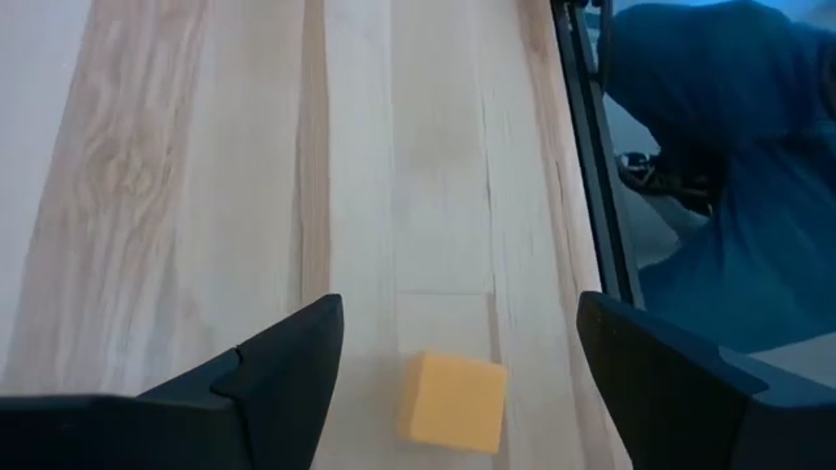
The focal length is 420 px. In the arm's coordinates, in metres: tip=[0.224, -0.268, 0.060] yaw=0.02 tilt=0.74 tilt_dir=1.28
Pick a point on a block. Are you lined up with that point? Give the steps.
Block: pixel (453, 391)
Spot straight below the gripper: (402, 341)
Error right in the image ≈ 0.011 m
Error up in the image ≈ -0.019 m
Image right, in the arm's axes = (cos(yaw), sin(yaw)) = (cos(0.02), sin(0.02)) = (1.000, 0.020)
Image up, in the arm's axes = (-sin(yaw), cos(yaw)) = (-0.020, 1.000)
Move = error right × image right + error up × image up = 0.011 × (1.000, 0.020) + (-0.019) × (-0.020, 1.000) = (0.011, -0.019) m
New position = tip + move = (0.224, -0.268) + (0.011, -0.019) = (0.235, -0.287) m
Distance to move = √(0.011² + (-0.019)²) = 0.022 m
Lined up (within 0.02 m)? 0.022 ≥ 0.02, so no
